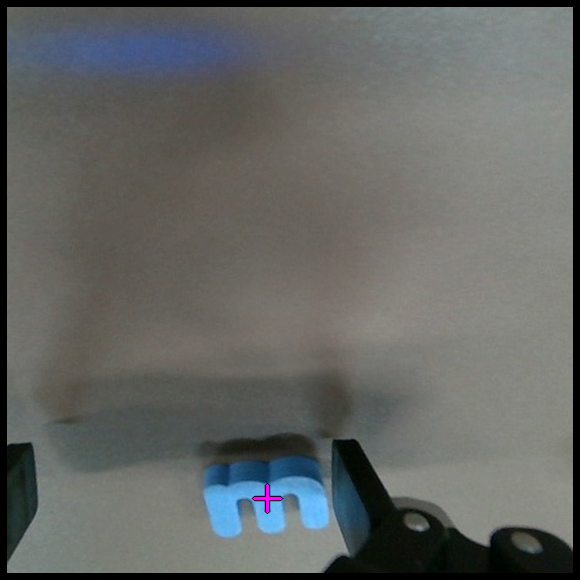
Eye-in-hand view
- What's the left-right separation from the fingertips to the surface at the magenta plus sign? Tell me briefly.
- Best guess: 2.5 centimeters to the right.
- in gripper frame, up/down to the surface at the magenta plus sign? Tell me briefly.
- Approximately 0.6 centimeters down.
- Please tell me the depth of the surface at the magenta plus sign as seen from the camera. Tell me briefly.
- About 14.6 centimeters.
